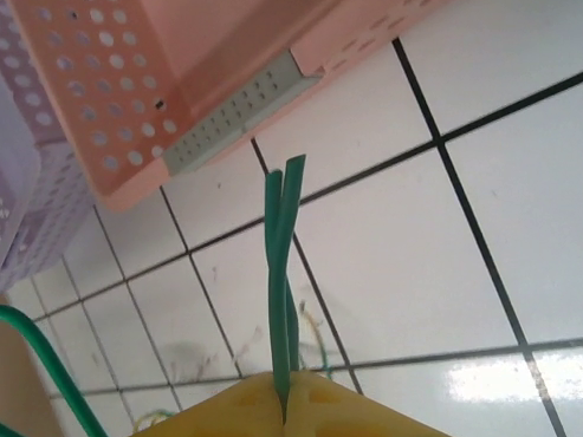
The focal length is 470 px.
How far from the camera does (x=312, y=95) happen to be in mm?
241

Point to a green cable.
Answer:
(279, 249)

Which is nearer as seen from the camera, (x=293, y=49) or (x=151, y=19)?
(x=293, y=49)

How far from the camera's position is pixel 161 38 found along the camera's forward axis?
0.29m

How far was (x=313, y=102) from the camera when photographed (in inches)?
9.53

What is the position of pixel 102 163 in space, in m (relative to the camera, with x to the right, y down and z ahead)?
(-0.100, -0.029, 0.242)

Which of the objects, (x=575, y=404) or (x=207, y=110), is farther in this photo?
(x=207, y=110)

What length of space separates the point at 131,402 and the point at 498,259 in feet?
1.28

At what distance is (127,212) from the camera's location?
373mm

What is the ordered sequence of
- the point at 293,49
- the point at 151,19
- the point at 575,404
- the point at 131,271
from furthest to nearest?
1. the point at 131,271
2. the point at 151,19
3. the point at 575,404
4. the point at 293,49

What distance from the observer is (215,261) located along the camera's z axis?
32.2 cm

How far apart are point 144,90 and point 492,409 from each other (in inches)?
10.06

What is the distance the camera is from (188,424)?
70 mm

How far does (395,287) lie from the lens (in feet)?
0.79

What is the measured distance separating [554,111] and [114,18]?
24.2 centimetres

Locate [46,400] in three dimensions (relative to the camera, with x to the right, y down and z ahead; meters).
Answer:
(-0.360, 0.268, 0.663)

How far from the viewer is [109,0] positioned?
280 mm

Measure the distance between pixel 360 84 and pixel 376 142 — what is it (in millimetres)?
29
